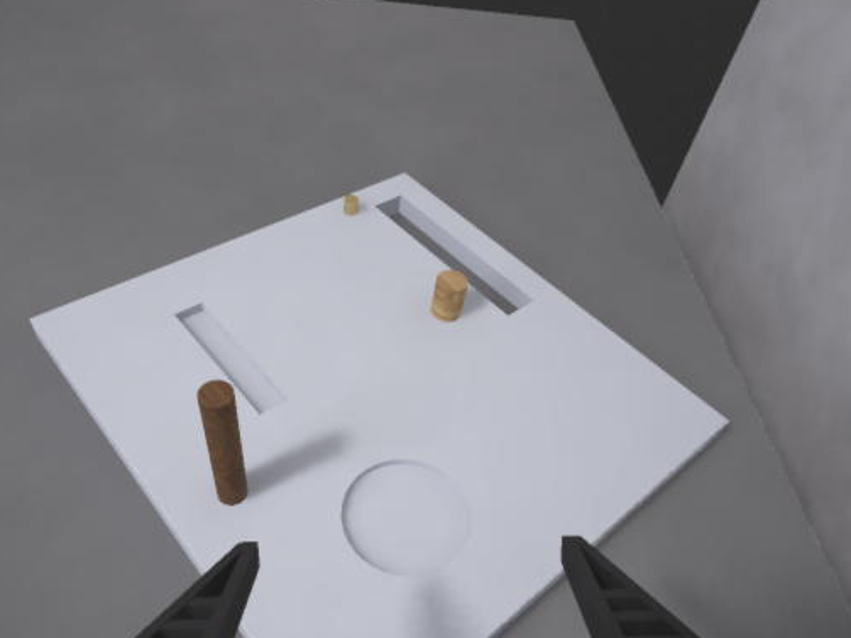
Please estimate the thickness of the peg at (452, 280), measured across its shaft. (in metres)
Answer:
About 0.012 m.
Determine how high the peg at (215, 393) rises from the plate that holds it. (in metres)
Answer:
About 0.049 m.
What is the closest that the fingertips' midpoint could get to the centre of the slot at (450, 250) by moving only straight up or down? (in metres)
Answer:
About 0.180 m.
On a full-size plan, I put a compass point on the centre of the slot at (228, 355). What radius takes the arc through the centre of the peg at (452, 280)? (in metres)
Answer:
About 0.087 m.
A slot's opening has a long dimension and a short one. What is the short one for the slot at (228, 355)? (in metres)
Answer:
About 0.012 m.
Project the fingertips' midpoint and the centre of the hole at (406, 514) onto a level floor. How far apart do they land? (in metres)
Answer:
About 0.047 m.
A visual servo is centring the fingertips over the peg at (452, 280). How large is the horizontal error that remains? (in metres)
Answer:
About 0.141 m.
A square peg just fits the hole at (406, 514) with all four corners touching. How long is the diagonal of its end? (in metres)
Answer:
About 0.041 m.
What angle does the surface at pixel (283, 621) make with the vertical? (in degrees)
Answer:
About 90°.
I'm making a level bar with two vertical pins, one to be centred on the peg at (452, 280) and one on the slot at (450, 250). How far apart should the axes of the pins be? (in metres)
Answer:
About 0.039 m.
